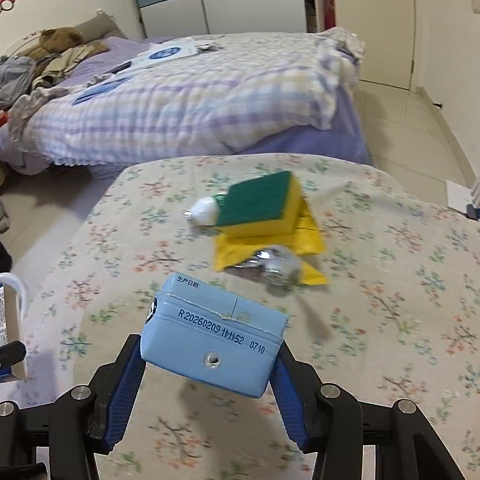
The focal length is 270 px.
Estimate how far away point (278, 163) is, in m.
0.368
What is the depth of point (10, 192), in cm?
125.5
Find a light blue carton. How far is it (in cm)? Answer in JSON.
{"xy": [215, 344], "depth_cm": 9.7}
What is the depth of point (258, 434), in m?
0.196
